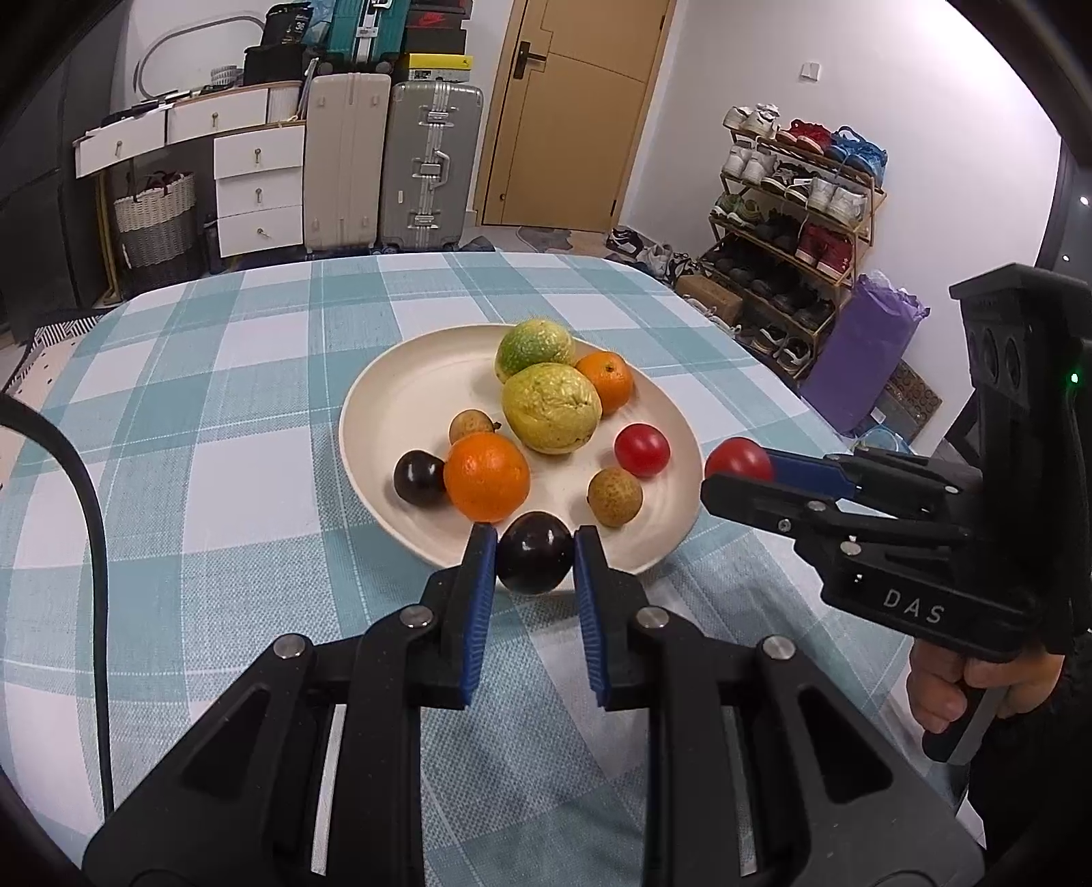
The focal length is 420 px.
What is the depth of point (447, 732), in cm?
12.3
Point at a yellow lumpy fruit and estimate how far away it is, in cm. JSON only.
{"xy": [551, 408], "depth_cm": 20.6}
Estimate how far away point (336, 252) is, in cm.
141.0
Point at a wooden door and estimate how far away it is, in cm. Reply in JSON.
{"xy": [567, 110], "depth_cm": 177.5}
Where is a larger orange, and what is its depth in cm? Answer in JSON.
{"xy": [486, 476], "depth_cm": 17.2}
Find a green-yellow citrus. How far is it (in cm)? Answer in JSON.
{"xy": [534, 346], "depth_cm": 24.3}
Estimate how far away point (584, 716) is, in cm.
13.6
